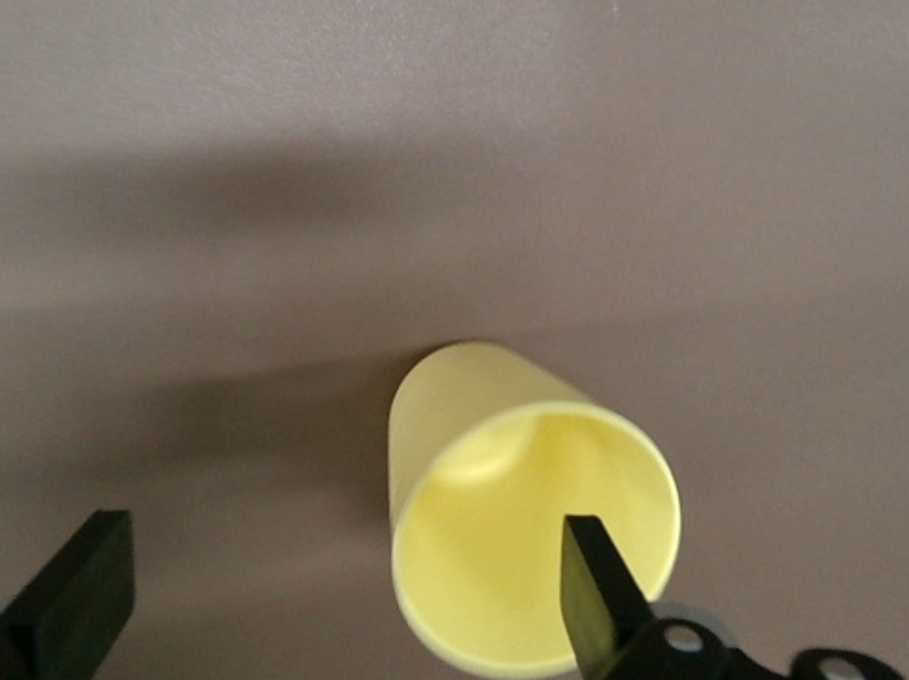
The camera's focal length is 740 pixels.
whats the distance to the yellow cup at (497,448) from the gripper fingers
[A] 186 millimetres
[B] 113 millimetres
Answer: B
